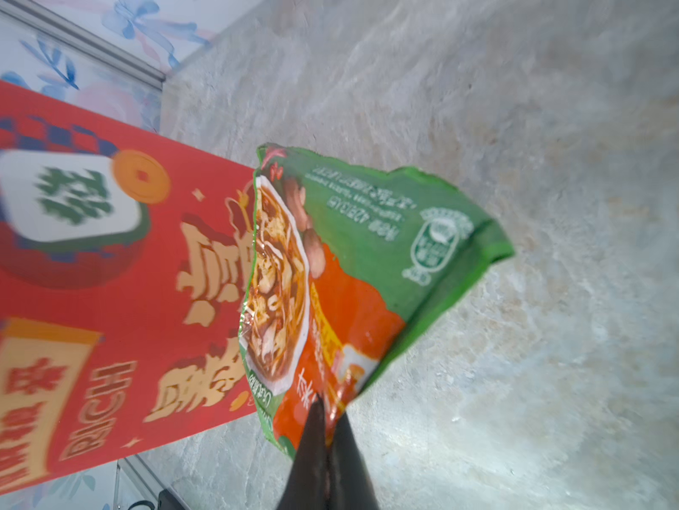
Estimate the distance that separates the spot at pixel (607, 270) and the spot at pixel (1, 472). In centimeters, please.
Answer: 32.5
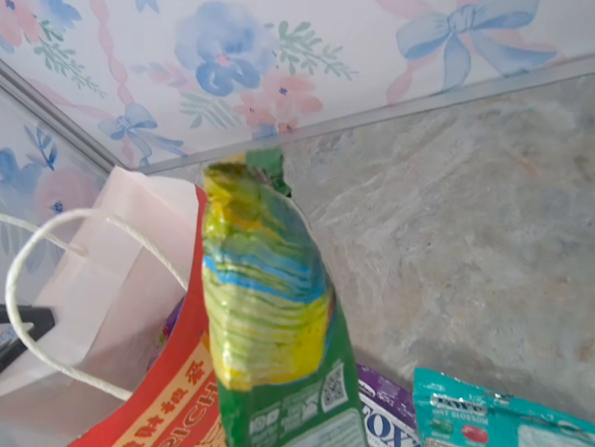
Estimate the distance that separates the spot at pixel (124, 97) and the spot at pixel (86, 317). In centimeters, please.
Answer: 47.3
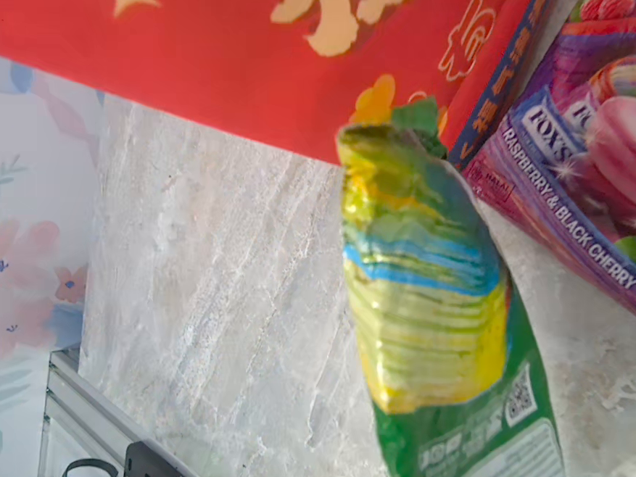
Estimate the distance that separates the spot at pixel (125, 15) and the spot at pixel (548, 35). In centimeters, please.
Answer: 18.1
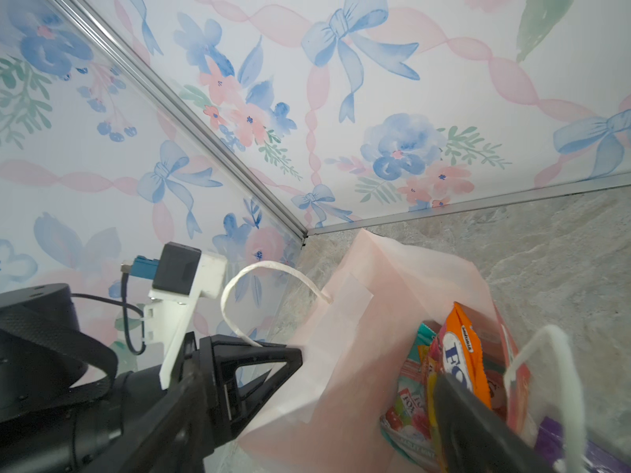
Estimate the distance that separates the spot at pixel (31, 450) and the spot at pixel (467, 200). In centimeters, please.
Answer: 64.1
